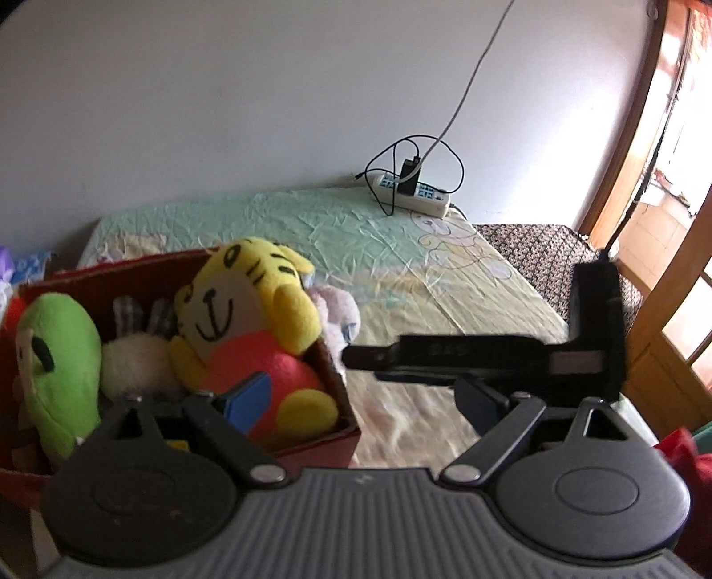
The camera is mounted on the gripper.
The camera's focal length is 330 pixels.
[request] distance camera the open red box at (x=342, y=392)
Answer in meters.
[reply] 0.195 m
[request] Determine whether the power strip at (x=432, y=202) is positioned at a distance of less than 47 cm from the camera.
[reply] No
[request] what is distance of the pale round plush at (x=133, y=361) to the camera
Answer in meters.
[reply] 0.197 m
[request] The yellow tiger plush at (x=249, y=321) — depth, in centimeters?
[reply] 21.1 cm
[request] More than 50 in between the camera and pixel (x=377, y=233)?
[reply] No
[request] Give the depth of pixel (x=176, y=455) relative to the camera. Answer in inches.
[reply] 2.4 in
